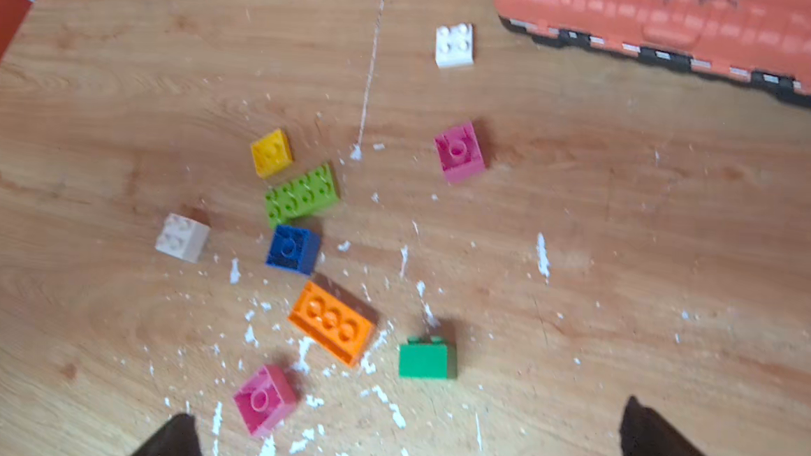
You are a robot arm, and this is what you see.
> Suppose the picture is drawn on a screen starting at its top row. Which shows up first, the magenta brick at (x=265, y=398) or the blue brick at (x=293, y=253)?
the blue brick
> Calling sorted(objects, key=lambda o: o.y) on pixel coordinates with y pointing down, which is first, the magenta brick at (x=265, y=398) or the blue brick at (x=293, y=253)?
the blue brick
